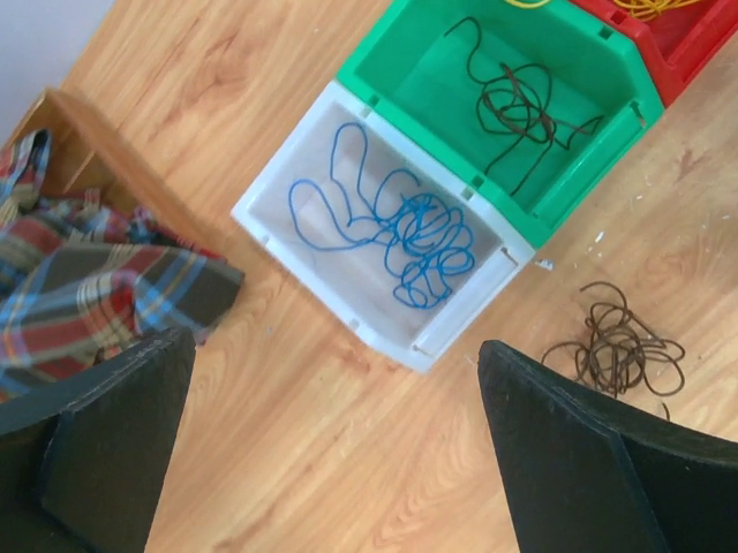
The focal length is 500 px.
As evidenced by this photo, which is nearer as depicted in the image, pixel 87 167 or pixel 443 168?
pixel 443 168

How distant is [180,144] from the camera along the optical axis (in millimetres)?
460

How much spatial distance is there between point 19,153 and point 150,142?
0.369ft

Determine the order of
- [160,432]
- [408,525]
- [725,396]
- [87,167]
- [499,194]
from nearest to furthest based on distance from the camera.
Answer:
[160,432]
[499,194]
[725,396]
[408,525]
[87,167]

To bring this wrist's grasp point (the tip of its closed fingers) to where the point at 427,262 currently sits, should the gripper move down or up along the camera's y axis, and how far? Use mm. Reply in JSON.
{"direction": "up", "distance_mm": 31}

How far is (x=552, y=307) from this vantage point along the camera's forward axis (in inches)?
14.95

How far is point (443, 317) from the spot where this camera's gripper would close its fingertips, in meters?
0.216

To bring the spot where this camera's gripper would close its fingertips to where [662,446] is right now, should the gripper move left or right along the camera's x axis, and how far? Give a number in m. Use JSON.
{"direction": "right", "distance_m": 0.052}

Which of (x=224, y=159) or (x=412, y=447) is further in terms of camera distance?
(x=224, y=159)

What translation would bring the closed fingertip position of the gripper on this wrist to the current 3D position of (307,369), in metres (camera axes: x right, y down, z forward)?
(-0.043, 0.060, 0.276)

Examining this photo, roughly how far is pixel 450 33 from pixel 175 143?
0.263 m

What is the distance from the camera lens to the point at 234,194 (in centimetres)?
44.6

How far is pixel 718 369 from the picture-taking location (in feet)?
1.160

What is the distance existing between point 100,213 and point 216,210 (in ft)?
0.329

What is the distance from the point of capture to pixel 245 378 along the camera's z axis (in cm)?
43.8

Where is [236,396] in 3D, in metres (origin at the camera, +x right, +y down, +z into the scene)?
(-0.119, 0.108, 0.440)

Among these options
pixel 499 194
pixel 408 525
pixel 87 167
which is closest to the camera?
pixel 499 194

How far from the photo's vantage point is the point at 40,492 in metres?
0.071

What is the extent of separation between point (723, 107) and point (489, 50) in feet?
0.543

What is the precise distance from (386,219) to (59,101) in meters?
0.323

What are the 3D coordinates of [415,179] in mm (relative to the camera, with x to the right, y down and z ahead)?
(36, -76, 394)

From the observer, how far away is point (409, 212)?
1.305ft

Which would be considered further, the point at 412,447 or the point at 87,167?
the point at 87,167

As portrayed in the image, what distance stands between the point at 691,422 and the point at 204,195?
1.399 ft

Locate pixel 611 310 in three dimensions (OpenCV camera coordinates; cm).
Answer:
(17.5, 2.5, 37.0)

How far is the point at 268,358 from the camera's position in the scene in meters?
0.433

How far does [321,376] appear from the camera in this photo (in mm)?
422
